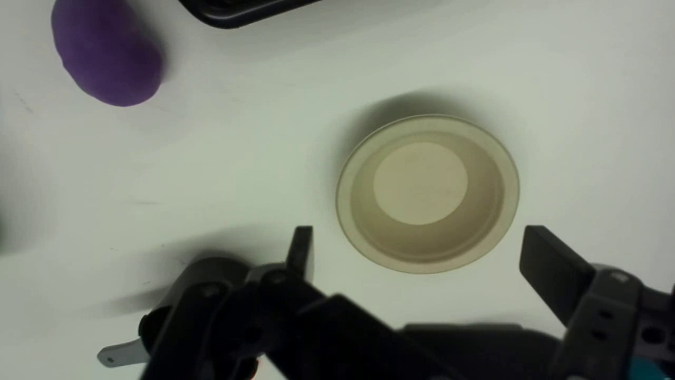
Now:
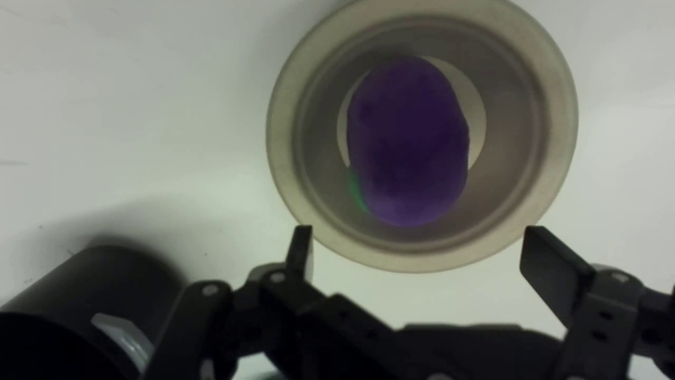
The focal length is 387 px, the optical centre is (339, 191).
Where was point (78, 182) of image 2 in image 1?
[196, 216]
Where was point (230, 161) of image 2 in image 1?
[303, 201]
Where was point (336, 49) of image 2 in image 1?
[384, 147]
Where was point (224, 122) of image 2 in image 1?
[302, 178]
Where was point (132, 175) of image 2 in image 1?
[235, 211]
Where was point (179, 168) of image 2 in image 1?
[268, 206]
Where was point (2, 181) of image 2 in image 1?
[140, 215]
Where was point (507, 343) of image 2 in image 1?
on the gripper
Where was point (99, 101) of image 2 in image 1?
[219, 165]
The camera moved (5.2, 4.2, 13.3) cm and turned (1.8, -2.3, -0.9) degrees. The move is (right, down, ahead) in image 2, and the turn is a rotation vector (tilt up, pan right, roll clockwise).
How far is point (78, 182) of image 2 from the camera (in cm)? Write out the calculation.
Same point in image 1: (196, 216)
Lens distortion: small
Without the rotation = (196, 216) rotated by (-1.8, 2.3, 0.9) degrees = (213, 226)
Parallax in x = 213 - 78 = 135 px
Pixels from centre = 213 - 339 = -126 px
Depth = (focal length * move right - pixels from centre * move ahead) / parallax = (387 * 5.2 - (-126) * 13.3) / 135 = (2012.4 - (-1675.8)) / 135 = 3688.2 / 135 = 27.3 cm
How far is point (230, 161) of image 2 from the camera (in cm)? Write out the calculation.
Same point in image 1: (303, 201)
Lens distortion: small
Without the rotation = (303, 201) rotated by (-1.8, 2.3, 0.9) degrees = (318, 213)
Parallax in x = 318 - 230 = 88 px
Pixels from centre = 318 - 339 = -21 px
Depth = (focal length * move right - pixels from centre * move ahead) / parallax = (387 * 5.2 - (-21) * 13.3) / 88 = (2012.4 - (-279.3)) / 88 = 2291.7 / 88 = 26.0 cm
